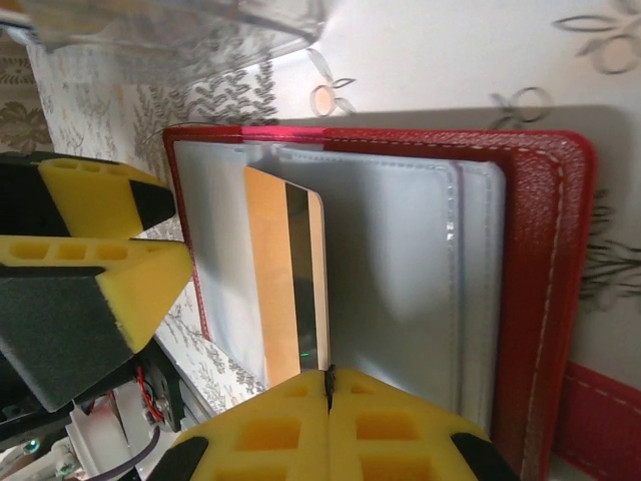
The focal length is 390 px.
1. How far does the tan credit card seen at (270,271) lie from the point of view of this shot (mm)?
114 millimeters.
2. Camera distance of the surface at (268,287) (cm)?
11.8 centimeters.
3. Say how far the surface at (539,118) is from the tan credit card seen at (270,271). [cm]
7.7 centimeters.
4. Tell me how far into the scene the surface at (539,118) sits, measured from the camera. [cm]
6.4 centimeters.
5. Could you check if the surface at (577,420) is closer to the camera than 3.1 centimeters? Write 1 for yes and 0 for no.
0
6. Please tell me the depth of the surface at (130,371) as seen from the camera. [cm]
36.3 centimeters.
